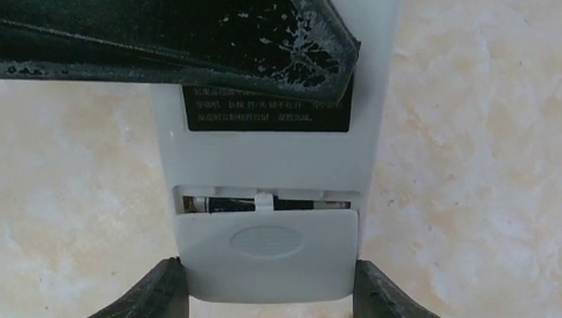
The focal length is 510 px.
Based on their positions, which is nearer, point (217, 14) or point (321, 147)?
point (217, 14)

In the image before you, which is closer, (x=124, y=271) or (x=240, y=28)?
(x=240, y=28)

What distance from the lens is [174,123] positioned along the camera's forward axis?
4.51 inches

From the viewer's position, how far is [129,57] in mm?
93

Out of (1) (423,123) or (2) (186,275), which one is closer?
(2) (186,275)

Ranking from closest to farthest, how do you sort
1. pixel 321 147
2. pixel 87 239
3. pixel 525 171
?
pixel 321 147, pixel 87 239, pixel 525 171

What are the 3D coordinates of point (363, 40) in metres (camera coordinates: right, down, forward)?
(0.017, -0.023, 0.103)

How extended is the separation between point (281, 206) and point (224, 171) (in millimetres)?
18

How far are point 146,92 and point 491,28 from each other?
201mm

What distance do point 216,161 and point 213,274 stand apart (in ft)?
0.115

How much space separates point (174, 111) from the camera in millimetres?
113

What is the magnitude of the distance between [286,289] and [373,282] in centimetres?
3.2

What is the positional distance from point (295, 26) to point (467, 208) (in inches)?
9.31

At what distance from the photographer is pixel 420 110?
29.5cm

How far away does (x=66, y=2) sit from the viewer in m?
0.088

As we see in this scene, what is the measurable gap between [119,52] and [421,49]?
234mm

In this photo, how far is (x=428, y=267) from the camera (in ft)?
0.965

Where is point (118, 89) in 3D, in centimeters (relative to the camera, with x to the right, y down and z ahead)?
(-8.9, -3.8, 28.1)

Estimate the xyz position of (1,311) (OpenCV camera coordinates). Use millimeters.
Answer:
(-156, 85, 275)

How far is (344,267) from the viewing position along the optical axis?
136 millimetres

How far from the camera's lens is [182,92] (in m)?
0.110

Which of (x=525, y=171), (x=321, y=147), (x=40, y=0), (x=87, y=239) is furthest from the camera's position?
(x=525, y=171)

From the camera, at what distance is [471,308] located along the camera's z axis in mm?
296
